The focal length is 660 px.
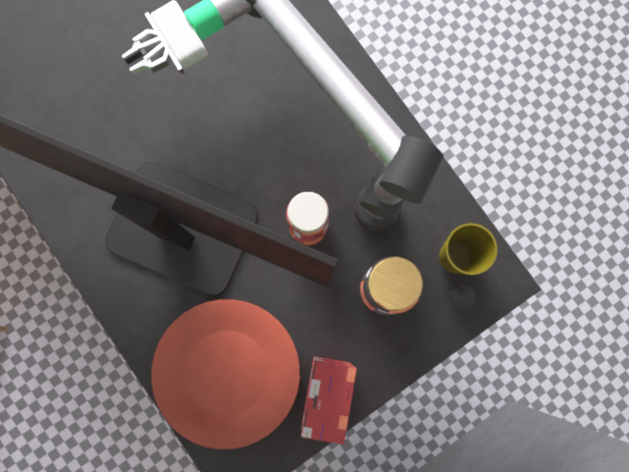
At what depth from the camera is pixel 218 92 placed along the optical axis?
1154 mm

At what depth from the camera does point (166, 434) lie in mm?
1949

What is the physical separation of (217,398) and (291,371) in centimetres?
13.1

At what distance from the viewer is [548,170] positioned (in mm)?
2068

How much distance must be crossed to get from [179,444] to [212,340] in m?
0.989

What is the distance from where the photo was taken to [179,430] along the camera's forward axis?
1052 mm

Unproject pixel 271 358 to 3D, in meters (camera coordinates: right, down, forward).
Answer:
(-0.071, 0.202, 1.085)

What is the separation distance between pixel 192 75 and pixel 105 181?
16.23 inches

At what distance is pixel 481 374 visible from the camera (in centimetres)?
197.9

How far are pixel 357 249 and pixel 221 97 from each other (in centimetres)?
35.2

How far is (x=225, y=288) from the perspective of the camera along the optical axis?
1.098m

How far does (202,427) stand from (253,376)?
0.114 meters

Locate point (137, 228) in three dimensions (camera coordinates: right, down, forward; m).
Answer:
(-0.294, -0.013, 1.110)

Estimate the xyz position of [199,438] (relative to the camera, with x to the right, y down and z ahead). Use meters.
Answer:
(-0.183, 0.323, 1.053)

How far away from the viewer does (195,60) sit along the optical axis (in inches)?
38.60

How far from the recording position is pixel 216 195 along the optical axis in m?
1.119

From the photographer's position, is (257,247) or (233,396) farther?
(233,396)

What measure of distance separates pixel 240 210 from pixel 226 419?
34.4 cm

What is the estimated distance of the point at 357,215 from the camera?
1094mm
